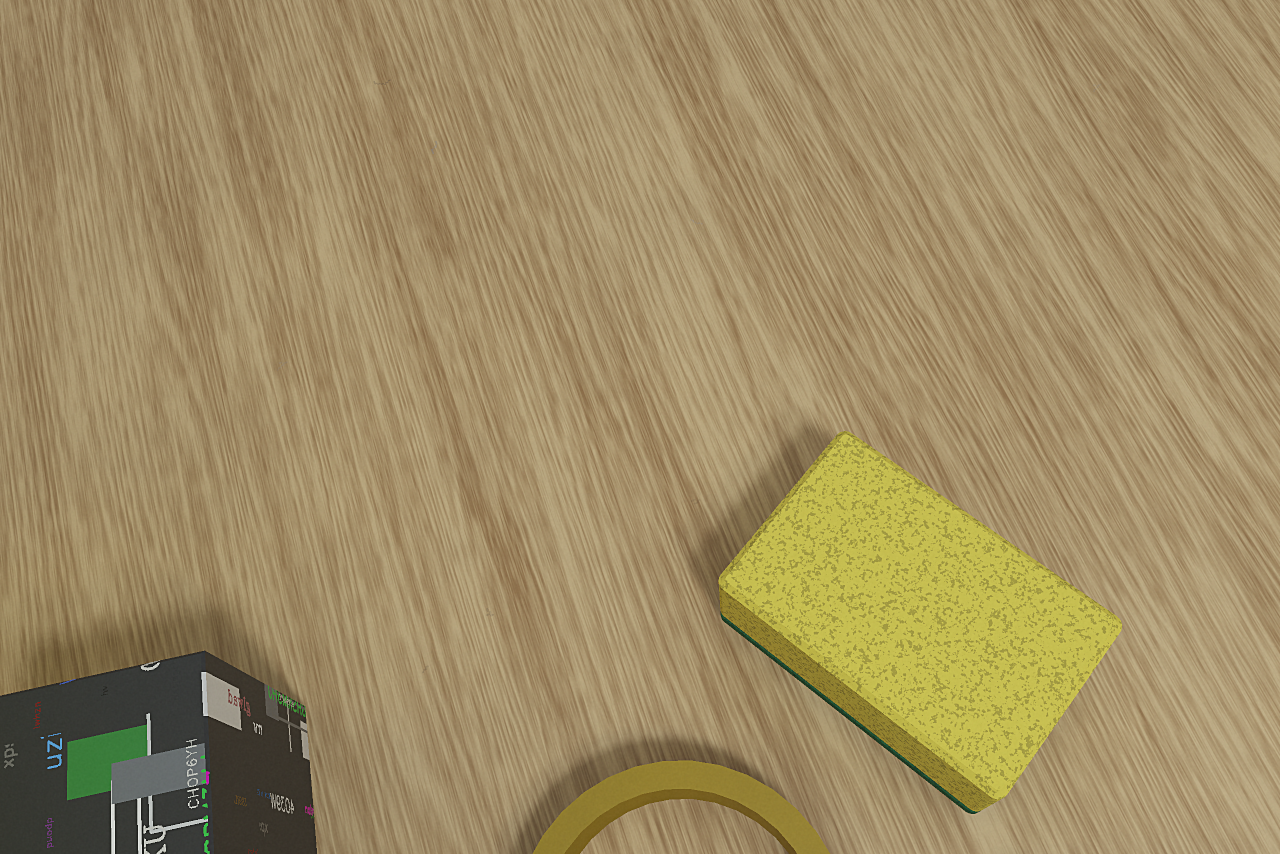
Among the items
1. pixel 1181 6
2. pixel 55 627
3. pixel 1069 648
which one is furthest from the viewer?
pixel 1181 6

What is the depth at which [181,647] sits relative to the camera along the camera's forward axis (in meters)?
0.38

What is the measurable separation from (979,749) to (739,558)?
81 millimetres

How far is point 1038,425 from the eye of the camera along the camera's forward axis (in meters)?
0.38

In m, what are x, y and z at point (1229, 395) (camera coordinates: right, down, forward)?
(0.194, -0.010, 0.383)

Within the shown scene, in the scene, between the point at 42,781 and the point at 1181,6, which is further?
the point at 1181,6

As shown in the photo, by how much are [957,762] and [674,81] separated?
0.28 metres

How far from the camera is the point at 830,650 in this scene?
31.9 centimetres

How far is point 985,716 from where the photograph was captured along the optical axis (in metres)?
0.31

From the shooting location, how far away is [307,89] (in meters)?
0.47

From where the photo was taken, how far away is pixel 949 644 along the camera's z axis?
12.50 inches

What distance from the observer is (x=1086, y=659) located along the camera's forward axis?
313 millimetres

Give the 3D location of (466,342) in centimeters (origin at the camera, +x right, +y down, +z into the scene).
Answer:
(-6.2, -3.0, 41.4)

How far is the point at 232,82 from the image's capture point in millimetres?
472

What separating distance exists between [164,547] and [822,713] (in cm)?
22.3

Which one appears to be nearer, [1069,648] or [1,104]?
[1069,648]

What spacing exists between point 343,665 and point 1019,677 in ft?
0.67
